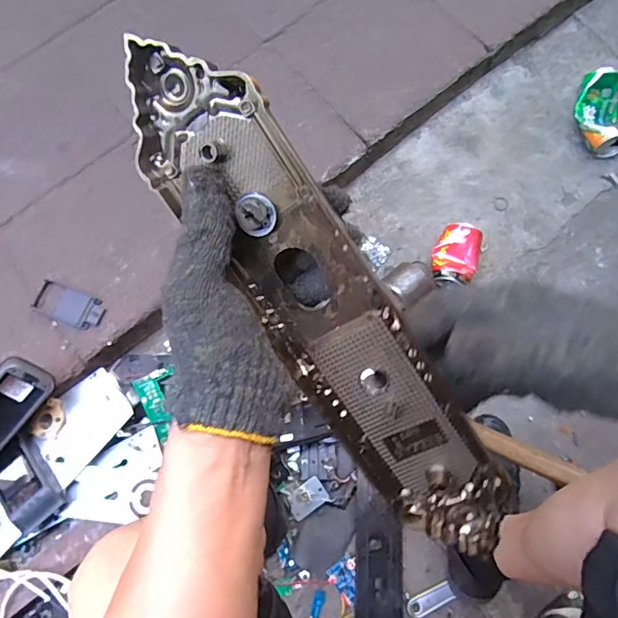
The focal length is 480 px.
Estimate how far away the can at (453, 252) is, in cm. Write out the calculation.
Edges: (456, 222), (456, 281)
True size ≈ 10.2 cm
Apparent size = 281 - 222 = 59 px
Distance from the camera = focal length · true size / apparent size = 480 · 10.2 / 59 = 83.0 cm
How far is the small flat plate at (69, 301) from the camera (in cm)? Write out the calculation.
Edges: (37, 295), (102, 319)
True size ≈ 11.5 cm
Apparent size = √((102 - 37)² + (319 - 295)²) = 69 px
Distance from the camera = focal length · true size / apparent size = 480 · 11.5 / 69 = 80.0 cm
